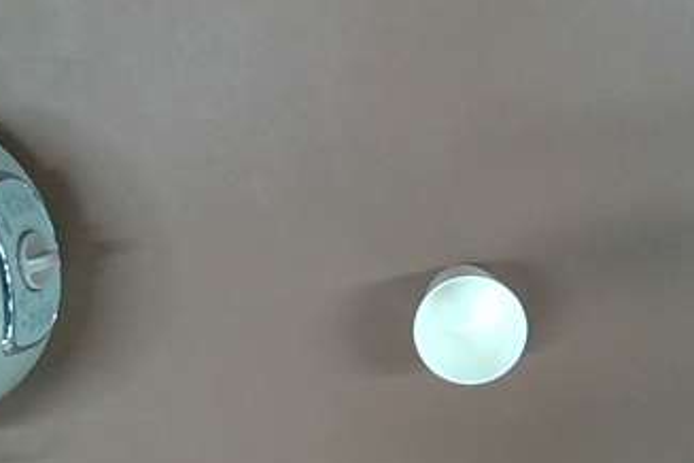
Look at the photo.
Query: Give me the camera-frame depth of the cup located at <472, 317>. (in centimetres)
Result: From the lens, the cup located at <472, 317> is about 56.0 cm away.
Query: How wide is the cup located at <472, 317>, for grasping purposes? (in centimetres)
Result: The breadth of the cup located at <472, 317> is about 7.7 cm.
